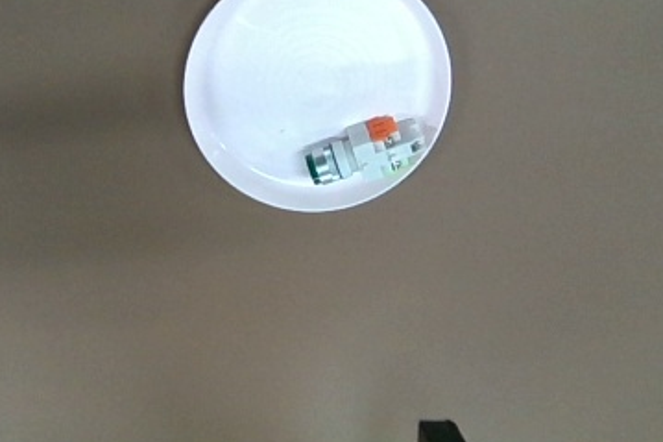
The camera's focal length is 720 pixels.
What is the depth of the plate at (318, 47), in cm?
49.8
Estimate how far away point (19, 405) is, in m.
0.64
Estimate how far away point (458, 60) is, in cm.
50.2
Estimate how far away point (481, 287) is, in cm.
58.4
